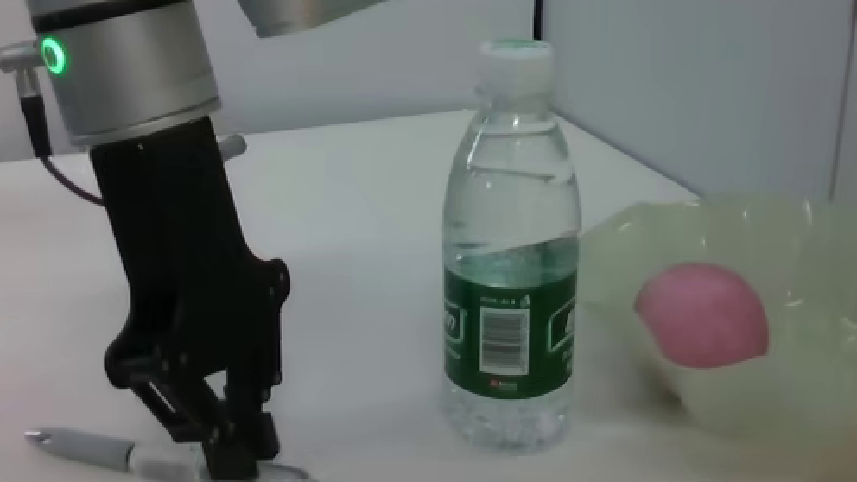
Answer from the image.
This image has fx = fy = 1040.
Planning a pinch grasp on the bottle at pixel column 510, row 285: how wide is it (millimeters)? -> 59 millimeters.
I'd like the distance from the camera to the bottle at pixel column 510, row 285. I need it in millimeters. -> 439 millimeters.
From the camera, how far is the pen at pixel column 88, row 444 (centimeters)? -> 45.9 centimeters.
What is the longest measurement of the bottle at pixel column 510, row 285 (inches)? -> 7.2 inches.
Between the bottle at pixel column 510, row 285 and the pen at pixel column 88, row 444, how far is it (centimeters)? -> 19.7 centimeters.
